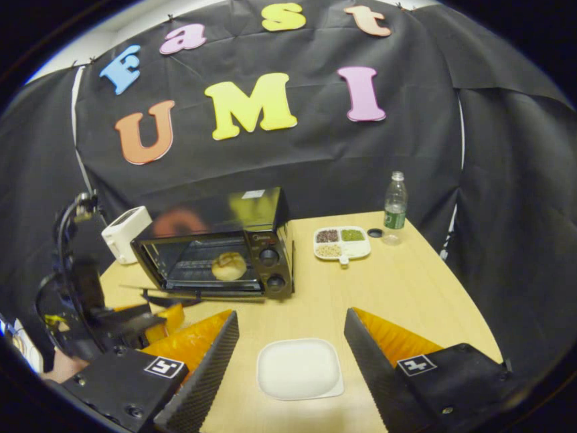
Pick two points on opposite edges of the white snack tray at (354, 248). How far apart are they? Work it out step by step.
Physical size: about 15.6 cm
Edge pixels: (312, 247), (369, 243)
Size in the image = sqrt((369 - 312)^2 + (247 - 243)^2) = 57 px
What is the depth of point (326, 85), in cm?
69.3
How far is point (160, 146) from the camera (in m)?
0.777
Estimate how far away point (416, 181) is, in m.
0.833
